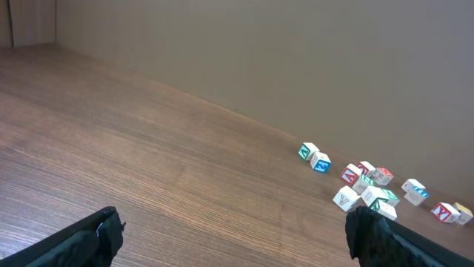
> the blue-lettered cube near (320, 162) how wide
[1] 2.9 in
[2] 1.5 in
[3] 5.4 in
2
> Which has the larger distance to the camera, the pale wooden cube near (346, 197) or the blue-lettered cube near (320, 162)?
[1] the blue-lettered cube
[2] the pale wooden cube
1
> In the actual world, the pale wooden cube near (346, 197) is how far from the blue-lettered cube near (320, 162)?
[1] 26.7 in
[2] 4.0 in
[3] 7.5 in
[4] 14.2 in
2
